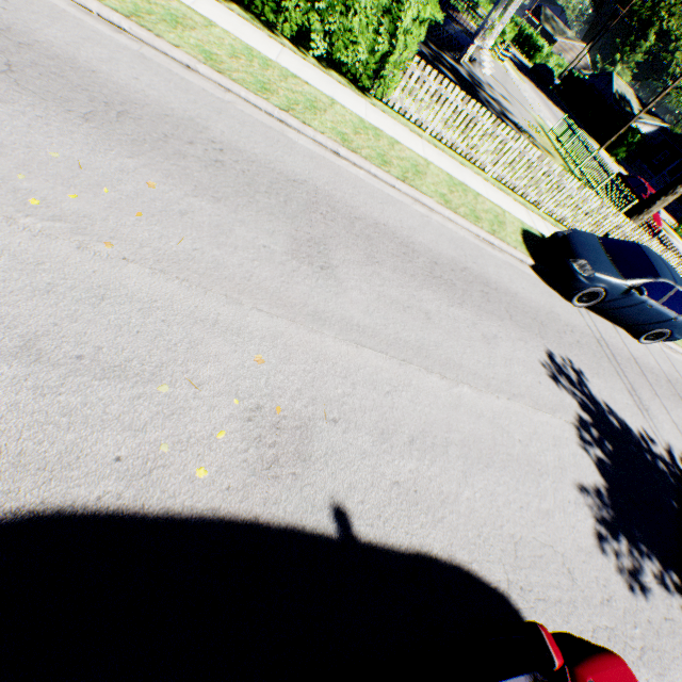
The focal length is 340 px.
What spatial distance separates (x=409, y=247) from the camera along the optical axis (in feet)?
20.2

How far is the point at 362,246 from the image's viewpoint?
17.9 ft

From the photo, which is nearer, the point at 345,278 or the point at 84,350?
the point at 84,350

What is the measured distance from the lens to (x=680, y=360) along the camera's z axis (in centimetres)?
1089

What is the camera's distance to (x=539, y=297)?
7.91 metres

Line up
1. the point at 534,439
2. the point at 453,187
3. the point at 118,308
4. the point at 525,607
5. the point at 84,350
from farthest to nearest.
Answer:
the point at 453,187 > the point at 534,439 > the point at 525,607 > the point at 118,308 > the point at 84,350

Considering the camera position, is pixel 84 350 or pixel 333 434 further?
pixel 333 434

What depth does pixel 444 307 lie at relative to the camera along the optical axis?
5.70 meters

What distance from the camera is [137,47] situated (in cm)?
528

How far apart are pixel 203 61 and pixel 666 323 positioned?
12.2m

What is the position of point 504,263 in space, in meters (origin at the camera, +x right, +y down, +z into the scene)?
(3.81, -1.80, 7.95)

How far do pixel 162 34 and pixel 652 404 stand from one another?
12261 millimetres

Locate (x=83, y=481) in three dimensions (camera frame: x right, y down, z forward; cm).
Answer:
(-177, 96, 234)

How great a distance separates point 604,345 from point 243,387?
353 inches

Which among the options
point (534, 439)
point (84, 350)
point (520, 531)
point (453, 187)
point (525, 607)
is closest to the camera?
point (84, 350)

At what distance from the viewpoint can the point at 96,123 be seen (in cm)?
405

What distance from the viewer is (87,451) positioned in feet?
7.98

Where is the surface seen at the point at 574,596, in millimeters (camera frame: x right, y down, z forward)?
(2679, 2924, 3906)

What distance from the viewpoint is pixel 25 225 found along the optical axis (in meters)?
3.03

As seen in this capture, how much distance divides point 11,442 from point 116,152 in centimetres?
336

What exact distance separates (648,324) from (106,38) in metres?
13.0

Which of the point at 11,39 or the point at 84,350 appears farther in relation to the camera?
the point at 11,39

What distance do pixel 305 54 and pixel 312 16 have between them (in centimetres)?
108
